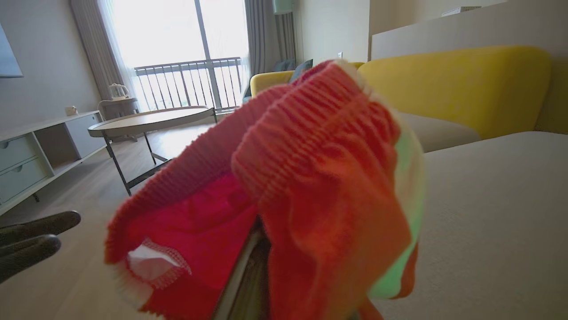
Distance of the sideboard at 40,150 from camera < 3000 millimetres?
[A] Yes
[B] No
A
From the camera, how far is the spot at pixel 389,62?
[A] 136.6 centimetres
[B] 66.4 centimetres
A
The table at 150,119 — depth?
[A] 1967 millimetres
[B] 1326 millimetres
B
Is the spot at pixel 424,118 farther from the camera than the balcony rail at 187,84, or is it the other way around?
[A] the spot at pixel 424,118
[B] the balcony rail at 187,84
B
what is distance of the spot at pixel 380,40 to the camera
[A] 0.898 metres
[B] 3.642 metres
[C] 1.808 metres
C
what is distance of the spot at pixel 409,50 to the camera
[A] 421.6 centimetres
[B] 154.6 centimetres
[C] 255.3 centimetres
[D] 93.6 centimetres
B
